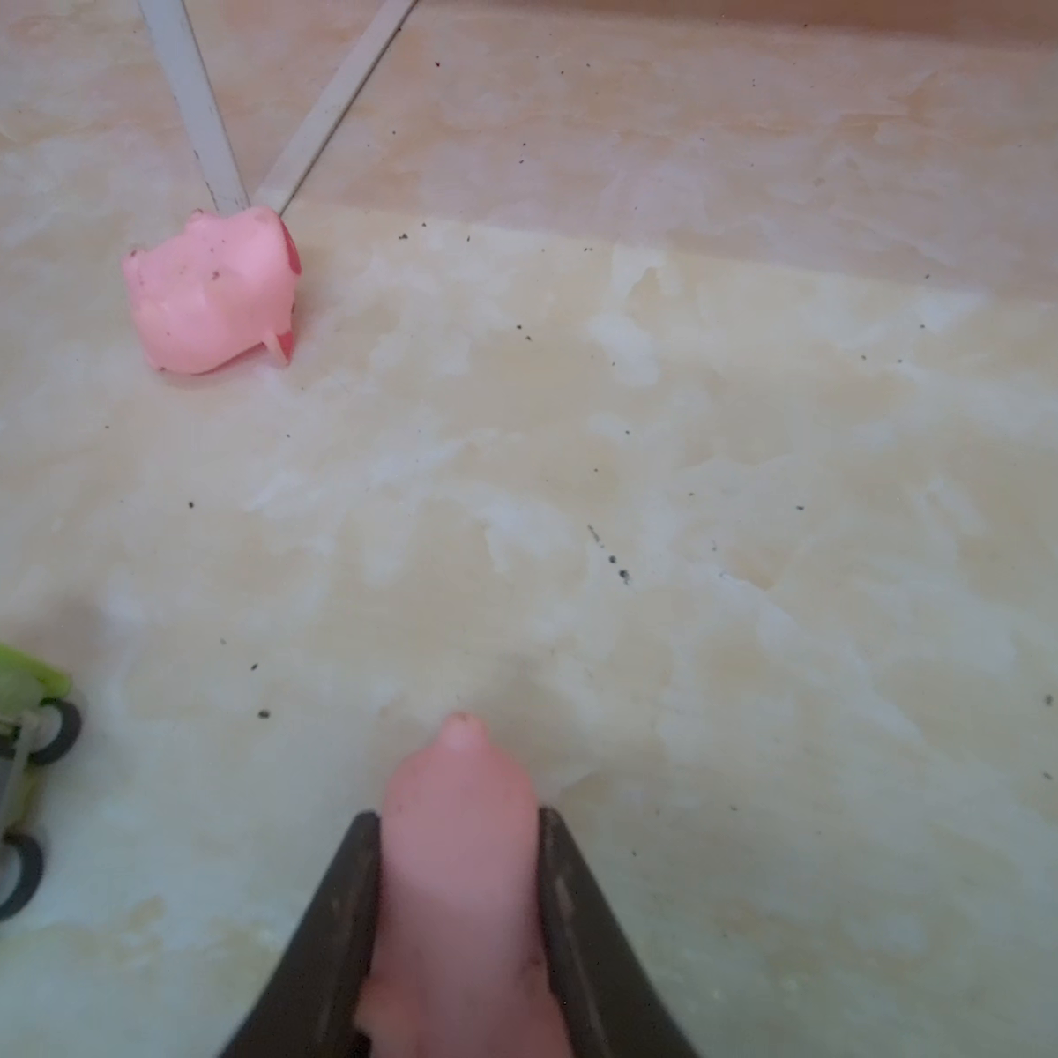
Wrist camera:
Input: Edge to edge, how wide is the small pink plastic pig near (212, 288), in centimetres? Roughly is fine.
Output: 4
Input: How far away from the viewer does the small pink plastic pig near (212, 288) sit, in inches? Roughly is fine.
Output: 5
